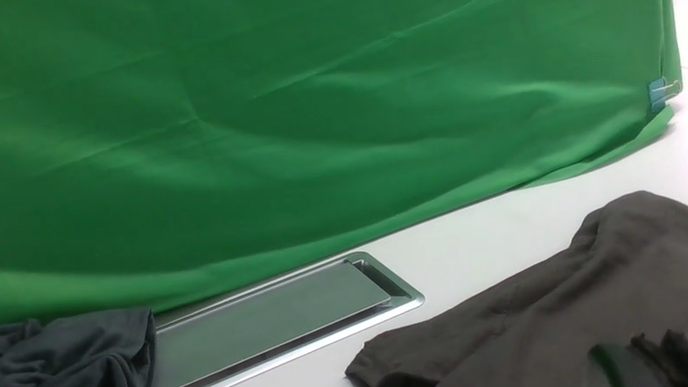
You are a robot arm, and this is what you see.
Please determine how far apart the spot at pixel (x=201, y=32) and the spot at pixel (x=212, y=220) are. I need it in millimeters. Answer: 157 mm
At what distance from the camera does the spot at pixel (x=355, y=302) appear (millimeters)? Answer: 643 mm
distance from camera to the spot at pixel (x=268, y=140) (millimeters)? Answer: 680 mm
Camera distance of the spot at pixel (x=201, y=32) (millimeters)? Answer: 632 mm
The spot at pixel (x=479, y=177) from the spot at pixel (x=355, y=302), distance (millimeters)? Answer: 217 mm
For this image, is the camera closer to the spot at pixel (x=658, y=293) or not, when compared with the spot at pixel (x=479, y=177)? Answer: yes
